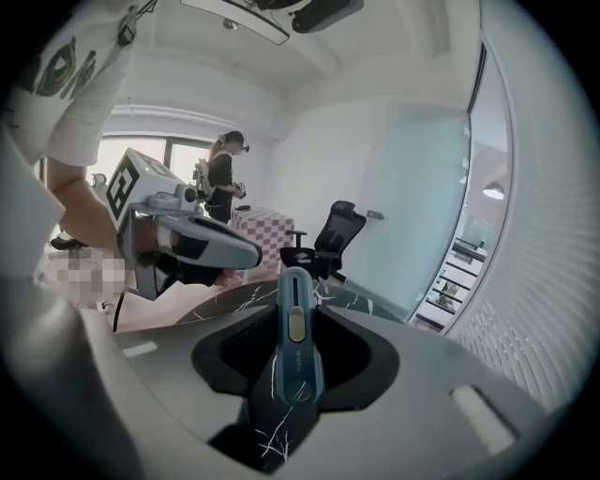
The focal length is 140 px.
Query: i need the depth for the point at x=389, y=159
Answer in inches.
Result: 50.7
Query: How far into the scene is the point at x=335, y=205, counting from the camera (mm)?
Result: 1612
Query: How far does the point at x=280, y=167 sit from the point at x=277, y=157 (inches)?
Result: 10.5
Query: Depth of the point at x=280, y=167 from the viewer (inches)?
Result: 101.8
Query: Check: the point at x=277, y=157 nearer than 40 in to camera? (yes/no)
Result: No
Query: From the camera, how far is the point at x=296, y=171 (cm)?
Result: 230.2
